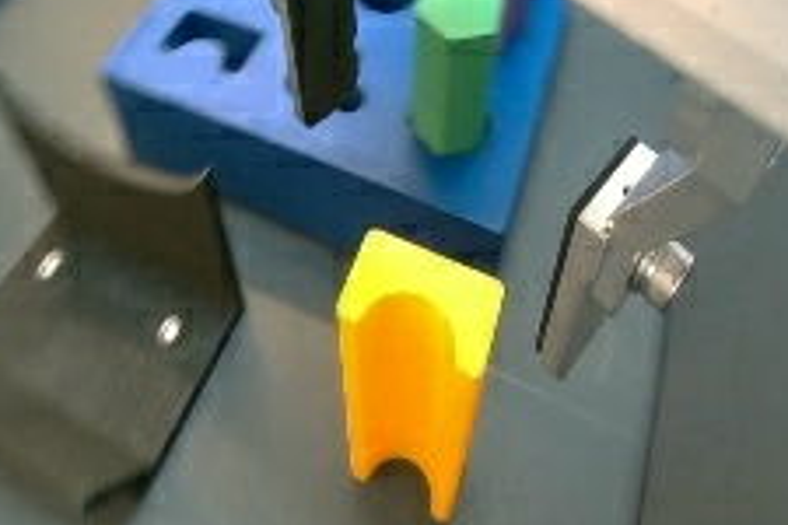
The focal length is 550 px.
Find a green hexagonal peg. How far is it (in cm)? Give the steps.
Location: (457, 64)
Endpoints: (416, 63), (493, 66)
Size in the image = √((493 - 416)² + (66 - 63)²) = 77 px
Actual size ≈ 3.5 cm
Distance from the camera = focal length · actual size / size in the image = 550 · 3.5 / 77 = 25.0 cm
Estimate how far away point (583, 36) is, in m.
0.404
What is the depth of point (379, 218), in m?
0.278
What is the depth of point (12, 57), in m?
0.373
